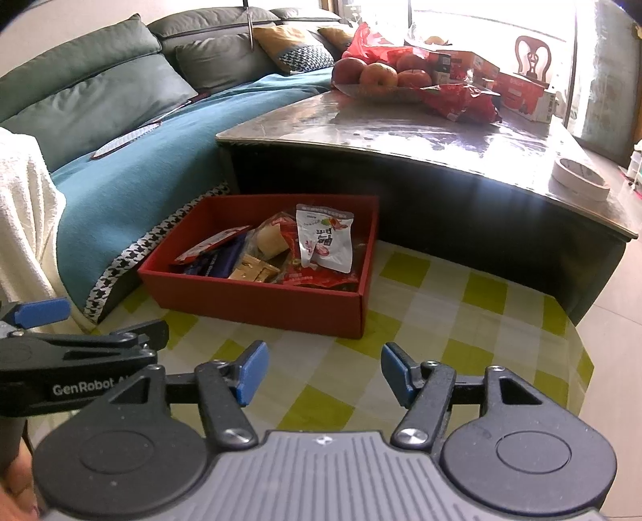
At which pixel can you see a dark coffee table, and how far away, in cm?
[441, 132], 37.8 cm

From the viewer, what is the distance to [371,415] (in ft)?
0.82

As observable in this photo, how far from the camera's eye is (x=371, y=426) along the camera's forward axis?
0.24 metres

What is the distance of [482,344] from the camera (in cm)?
29.4

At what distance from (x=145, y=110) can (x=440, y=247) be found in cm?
94.2

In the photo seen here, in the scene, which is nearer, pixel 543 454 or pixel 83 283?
pixel 543 454

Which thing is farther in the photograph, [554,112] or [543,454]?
[554,112]

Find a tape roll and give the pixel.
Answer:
(582, 178)

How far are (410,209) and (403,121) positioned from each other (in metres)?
0.17

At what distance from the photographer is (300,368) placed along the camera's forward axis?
0.29 metres

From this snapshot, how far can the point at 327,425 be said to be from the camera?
245 millimetres

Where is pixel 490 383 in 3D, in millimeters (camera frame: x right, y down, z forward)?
(49, 30, 77)

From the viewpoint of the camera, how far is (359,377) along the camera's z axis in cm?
28.2

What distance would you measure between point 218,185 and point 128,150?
248 mm

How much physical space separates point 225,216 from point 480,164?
0.38 metres

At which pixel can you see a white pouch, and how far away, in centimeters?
(325,239), 32.4 centimeters

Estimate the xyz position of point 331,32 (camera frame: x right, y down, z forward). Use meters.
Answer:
(0.029, -1.440, 1.291)

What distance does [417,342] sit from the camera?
30.8 cm

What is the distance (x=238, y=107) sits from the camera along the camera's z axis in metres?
0.54

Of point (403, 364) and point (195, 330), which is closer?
point (403, 364)
